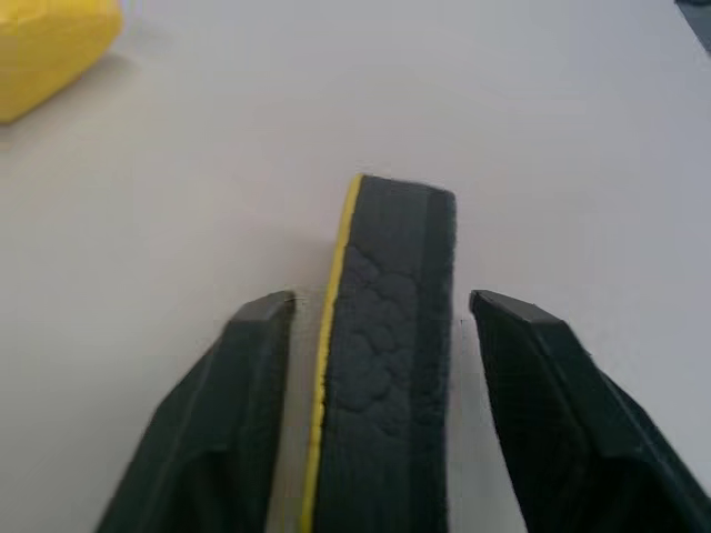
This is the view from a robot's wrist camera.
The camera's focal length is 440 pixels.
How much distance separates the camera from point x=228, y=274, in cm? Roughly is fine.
12 centimetres
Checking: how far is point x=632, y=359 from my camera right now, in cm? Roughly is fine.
12 centimetres
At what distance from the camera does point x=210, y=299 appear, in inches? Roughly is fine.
5 inches
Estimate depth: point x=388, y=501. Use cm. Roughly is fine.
6 centimetres
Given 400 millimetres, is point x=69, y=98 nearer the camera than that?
yes
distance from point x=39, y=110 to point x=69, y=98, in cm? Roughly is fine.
1 centimetre
